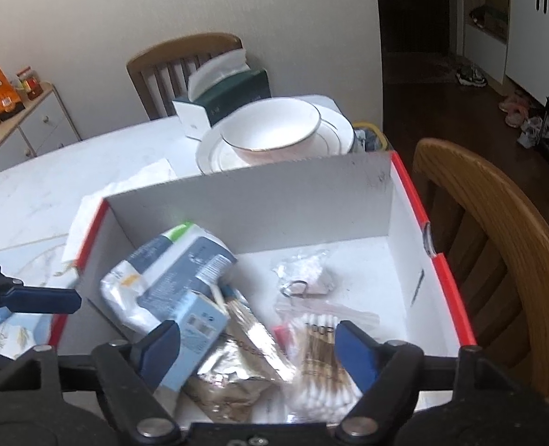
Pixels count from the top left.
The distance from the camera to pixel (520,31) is 152 cm.
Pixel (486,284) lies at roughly 40 cm from the camera.
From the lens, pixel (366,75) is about 122 cm away.
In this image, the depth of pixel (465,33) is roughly 221 cm.
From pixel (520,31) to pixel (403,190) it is 226 cm.
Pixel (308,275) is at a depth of 30 cm.
